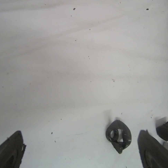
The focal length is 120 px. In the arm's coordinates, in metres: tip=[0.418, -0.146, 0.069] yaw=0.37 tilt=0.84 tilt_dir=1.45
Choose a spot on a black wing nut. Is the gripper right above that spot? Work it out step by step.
Black wing nut: pixel (118, 137)
Going straight down, the gripper lands at: (59, 125)
Gap right in the image ≈ 0.093 m
Gap up in the image ≈ -0.022 m
Image right, in the arm's axes = (cos(yaw), sin(yaw)) = (cos(0.37), sin(0.37)) = (0.932, 0.362)
Image up, in the arm's axes = (-sin(yaw), cos(yaw)) = (-0.362, 0.932)
Move = gap right * image right + gap up * image up = 0.093 * (0.932, 0.362) + (-0.022) * (-0.362, 0.932) = (0.095, 0.013) m
New position = tip + move = (0.418, -0.146) + (0.095, 0.013) = (0.513, -0.133) m
Length of the move = sqrt(0.095^2 + 0.013^2) = 0.096 m
Lined up (within 0.02 m)? 0.096 >= 0.02, so no
